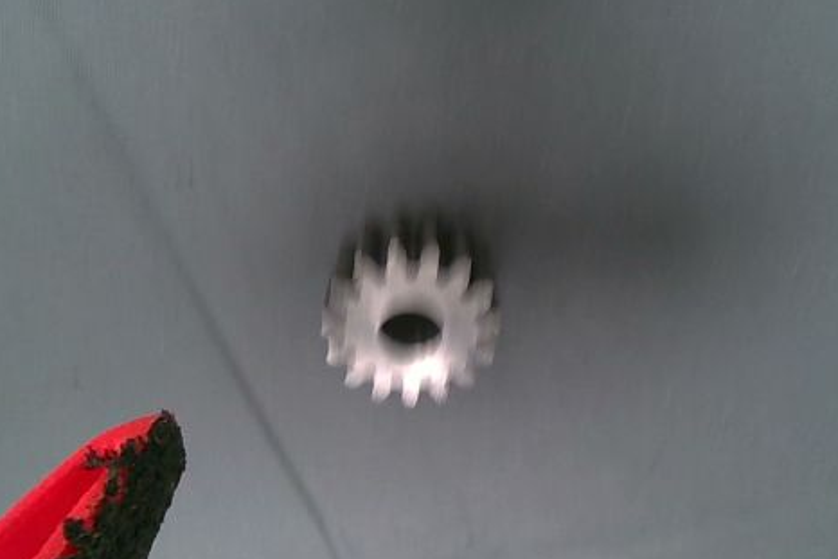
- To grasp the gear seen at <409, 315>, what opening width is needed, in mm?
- Probably around 39 millimetres.
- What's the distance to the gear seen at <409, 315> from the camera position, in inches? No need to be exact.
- It's 6 inches away.
